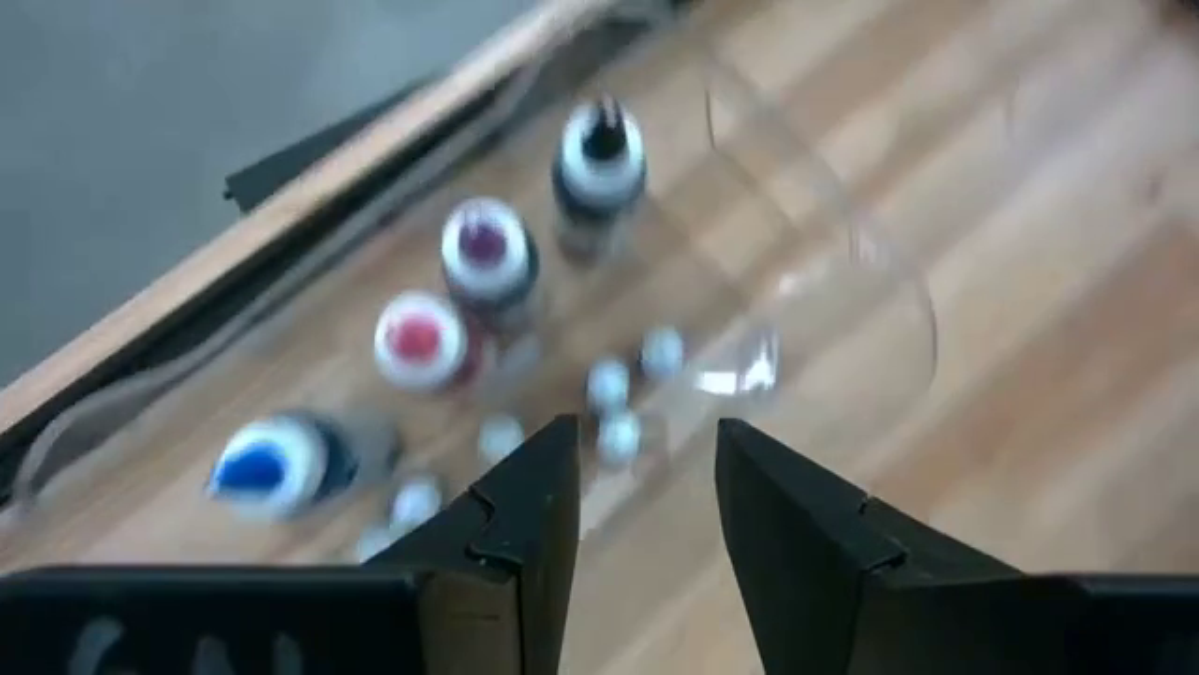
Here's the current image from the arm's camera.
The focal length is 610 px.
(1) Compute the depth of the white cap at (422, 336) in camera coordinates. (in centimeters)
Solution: 18.8 cm
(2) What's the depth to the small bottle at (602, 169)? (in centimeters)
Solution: 21.0 cm
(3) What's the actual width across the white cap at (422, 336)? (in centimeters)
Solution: 2.9 cm
